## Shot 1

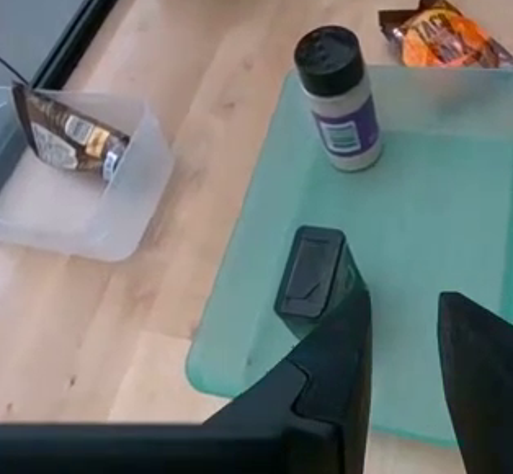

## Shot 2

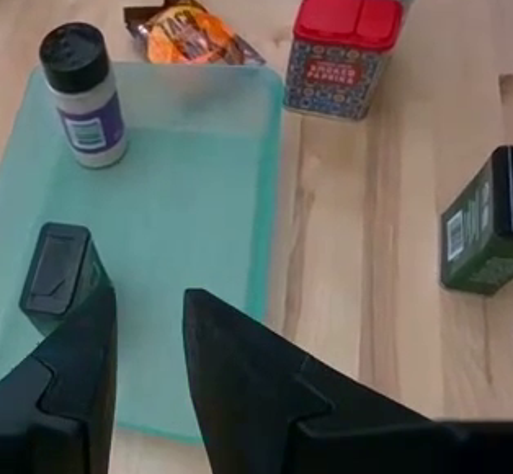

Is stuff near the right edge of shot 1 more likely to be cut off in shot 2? no
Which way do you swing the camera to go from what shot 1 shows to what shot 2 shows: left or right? right
